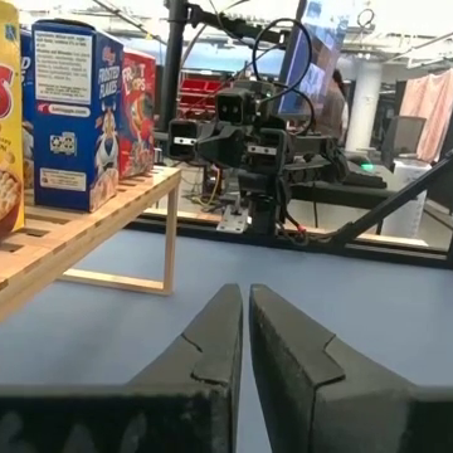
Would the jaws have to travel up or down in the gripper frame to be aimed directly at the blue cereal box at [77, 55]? up
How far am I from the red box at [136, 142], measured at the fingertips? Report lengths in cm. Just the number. 30.8
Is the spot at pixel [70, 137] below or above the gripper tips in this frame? above
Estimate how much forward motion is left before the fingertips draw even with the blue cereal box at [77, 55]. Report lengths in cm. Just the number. 17.9
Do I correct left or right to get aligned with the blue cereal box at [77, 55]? left
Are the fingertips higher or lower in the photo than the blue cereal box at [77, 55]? lower
